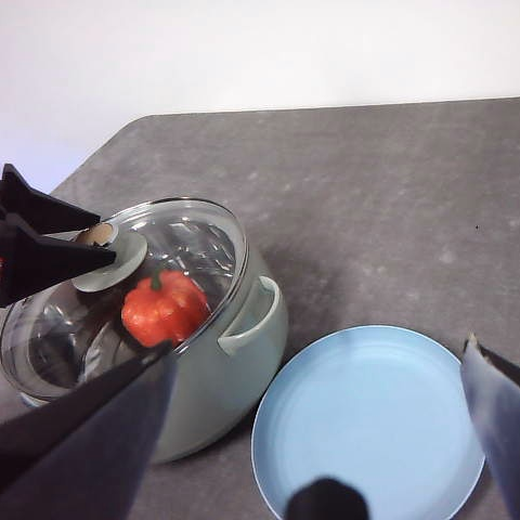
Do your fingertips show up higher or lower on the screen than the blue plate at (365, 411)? In the picture, the fingertips appear higher than the blue plate at (365, 411).
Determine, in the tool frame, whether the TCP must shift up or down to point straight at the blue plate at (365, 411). Go down.
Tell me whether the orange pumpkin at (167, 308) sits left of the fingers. Yes.
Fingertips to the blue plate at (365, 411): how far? Estimated at 32.8cm.
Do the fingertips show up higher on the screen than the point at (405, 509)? Yes.
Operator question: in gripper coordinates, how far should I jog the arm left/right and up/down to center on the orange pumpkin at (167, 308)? Shift 14.4cm to the left and 14.0cm down.
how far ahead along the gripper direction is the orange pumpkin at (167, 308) 30.2cm or so.
